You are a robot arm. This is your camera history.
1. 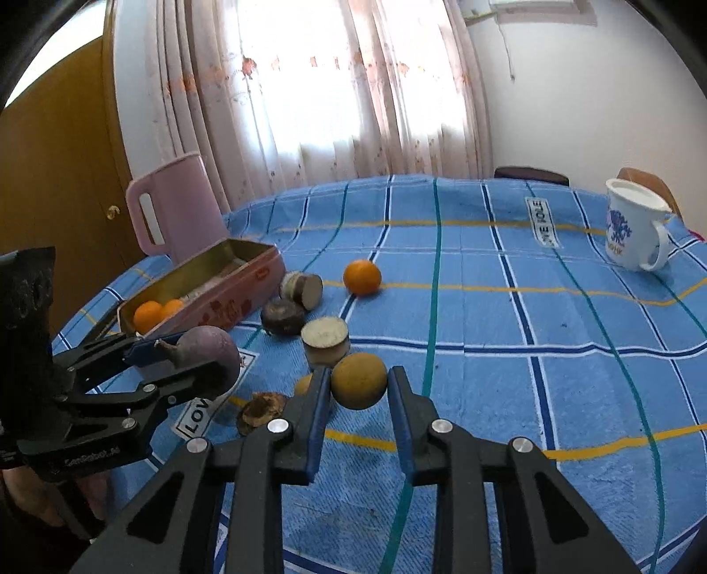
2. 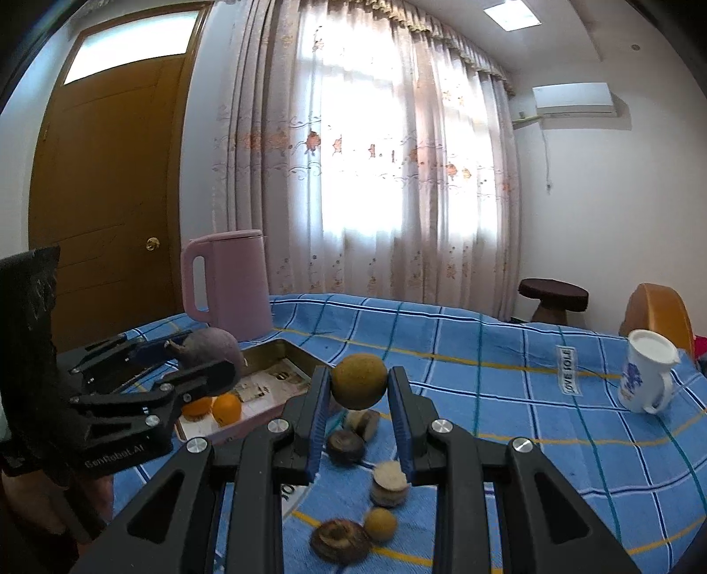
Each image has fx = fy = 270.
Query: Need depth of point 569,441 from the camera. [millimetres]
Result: 204 millimeters.
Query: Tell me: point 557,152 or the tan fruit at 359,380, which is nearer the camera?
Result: The tan fruit at 359,380.
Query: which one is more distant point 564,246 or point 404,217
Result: Point 564,246.
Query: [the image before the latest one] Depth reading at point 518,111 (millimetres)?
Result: 1571 millimeters.
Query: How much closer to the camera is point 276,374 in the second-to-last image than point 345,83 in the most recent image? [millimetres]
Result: 883 millimeters.
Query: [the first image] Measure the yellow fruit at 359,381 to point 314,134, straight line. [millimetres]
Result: 1346 millimeters.
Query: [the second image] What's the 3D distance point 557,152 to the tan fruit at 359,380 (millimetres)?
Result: 2768 millimeters.
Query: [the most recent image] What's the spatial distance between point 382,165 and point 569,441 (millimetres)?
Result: 1436 millimeters.
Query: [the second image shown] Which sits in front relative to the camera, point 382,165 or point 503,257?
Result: Point 382,165.
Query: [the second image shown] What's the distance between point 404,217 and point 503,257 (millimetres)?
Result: 1160 millimeters.
